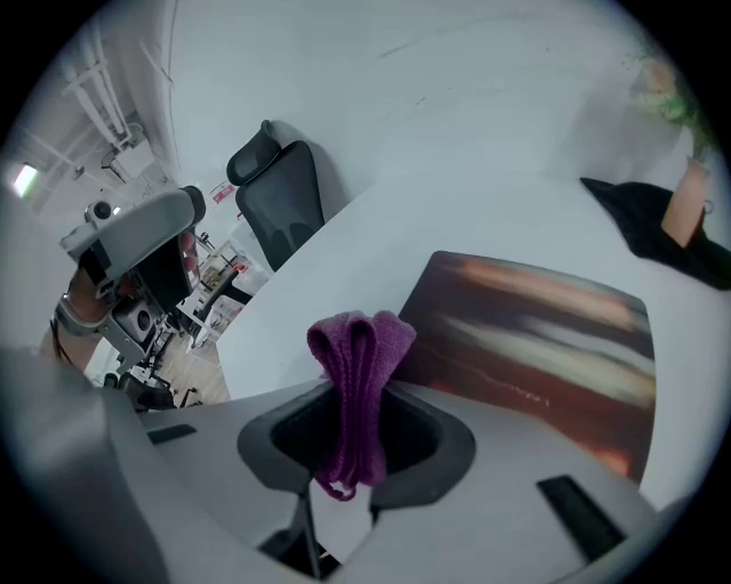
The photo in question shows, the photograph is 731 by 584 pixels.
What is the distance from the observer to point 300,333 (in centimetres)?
19.8

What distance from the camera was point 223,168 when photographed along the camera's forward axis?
865 millimetres

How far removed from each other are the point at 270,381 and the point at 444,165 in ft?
1.786

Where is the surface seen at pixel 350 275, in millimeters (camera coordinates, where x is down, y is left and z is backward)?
(-24, 19, -232)

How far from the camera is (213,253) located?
1760mm

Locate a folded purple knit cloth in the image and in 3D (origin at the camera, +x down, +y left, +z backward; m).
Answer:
(359, 366), at (0.041, 0.003, -0.092)

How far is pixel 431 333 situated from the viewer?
13.4 centimetres

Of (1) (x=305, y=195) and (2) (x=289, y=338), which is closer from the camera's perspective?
(2) (x=289, y=338)

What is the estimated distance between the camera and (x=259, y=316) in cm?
26.3

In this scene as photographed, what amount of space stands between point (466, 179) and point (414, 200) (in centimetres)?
12.9

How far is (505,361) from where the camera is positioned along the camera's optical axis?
9.6cm

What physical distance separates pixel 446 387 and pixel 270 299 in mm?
291

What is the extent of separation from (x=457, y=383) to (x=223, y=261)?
15.655 ft

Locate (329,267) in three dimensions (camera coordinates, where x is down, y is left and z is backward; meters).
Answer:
(-0.040, 0.054, -0.266)

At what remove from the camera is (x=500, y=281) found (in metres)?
0.134

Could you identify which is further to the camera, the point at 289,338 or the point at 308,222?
the point at 308,222

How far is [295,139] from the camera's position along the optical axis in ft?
1.581
